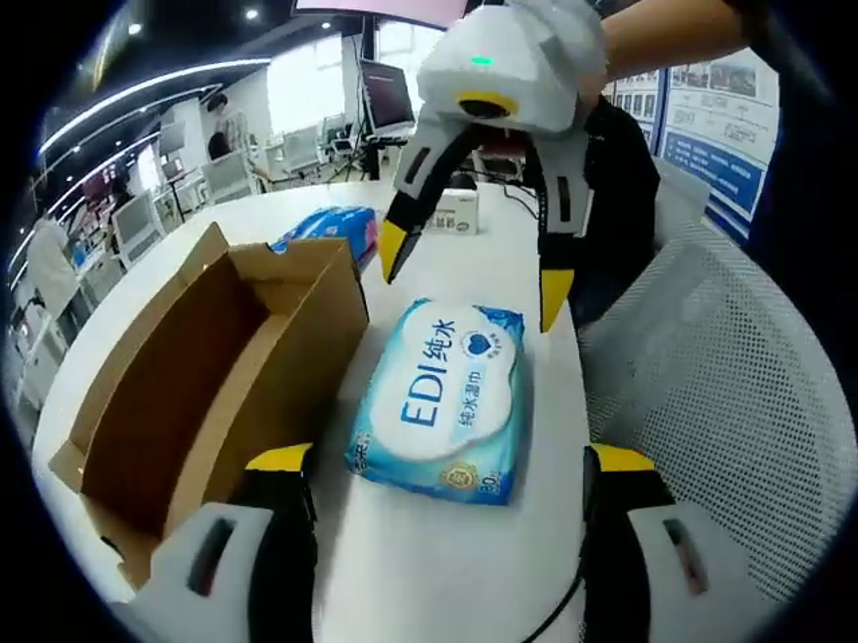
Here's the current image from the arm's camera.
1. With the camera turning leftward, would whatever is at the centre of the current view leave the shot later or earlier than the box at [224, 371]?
earlier
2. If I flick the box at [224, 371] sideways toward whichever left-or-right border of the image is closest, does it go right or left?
left
